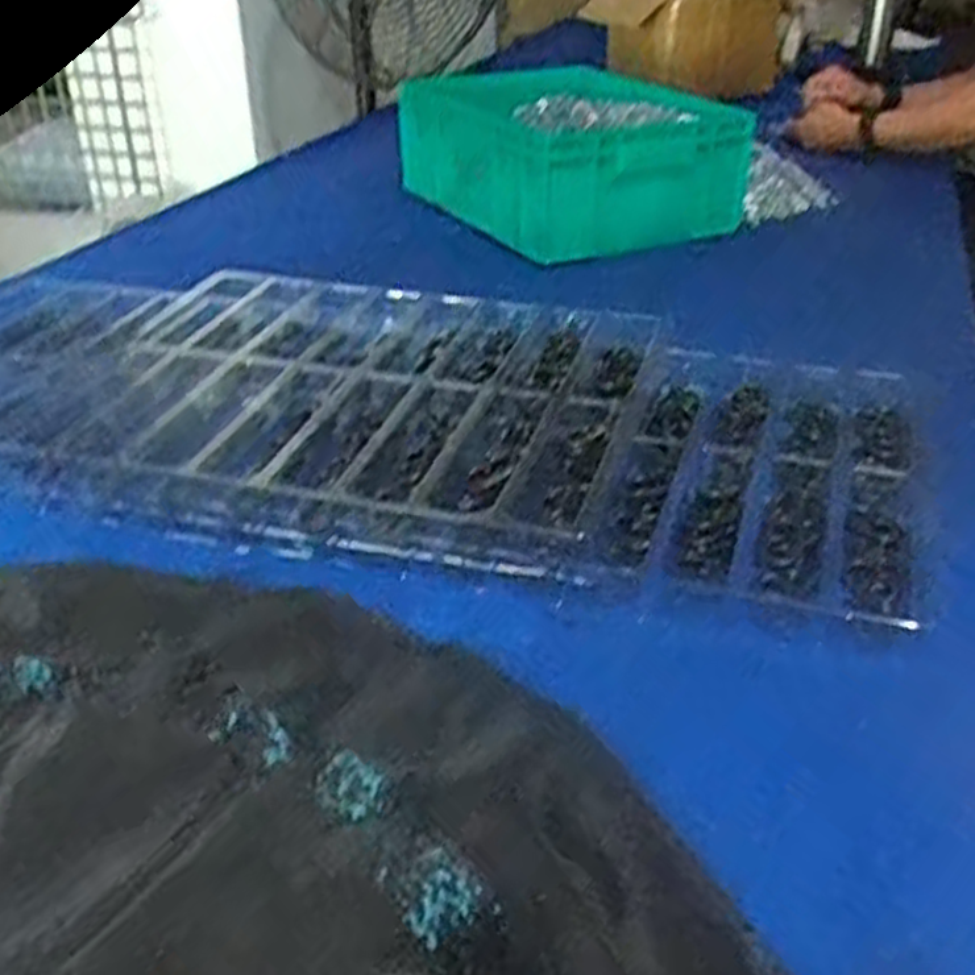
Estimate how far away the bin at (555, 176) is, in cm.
131.2
